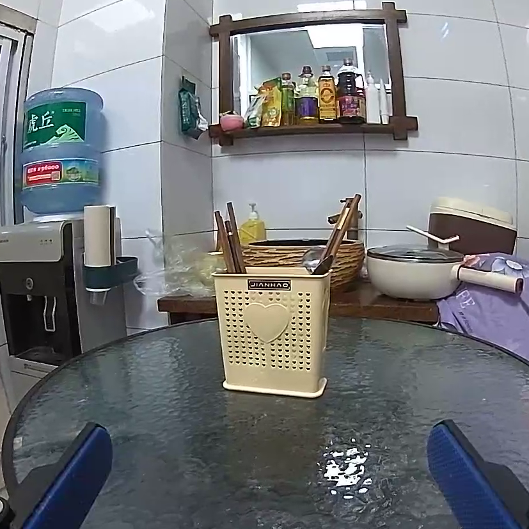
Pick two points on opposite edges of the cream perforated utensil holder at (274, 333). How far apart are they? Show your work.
Physical size ≈ 13.4 cm
Opposite edges: (220, 329), (325, 333)
Size in pixels = √((325 − 220)² + (333 − 329)²) = 105 px
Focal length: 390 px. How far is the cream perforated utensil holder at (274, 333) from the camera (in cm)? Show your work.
Depth = focal length × physical size / size in pixels = 390 × 13.4 / 105 = 49.8 cm
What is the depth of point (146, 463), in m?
0.348
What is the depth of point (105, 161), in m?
1.156
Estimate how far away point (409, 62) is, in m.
1.205
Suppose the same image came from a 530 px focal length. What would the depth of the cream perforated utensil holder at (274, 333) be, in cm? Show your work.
Depth = focal length × physical size / size in pixels = 530 × 13.4 / 105 = 67.6 cm
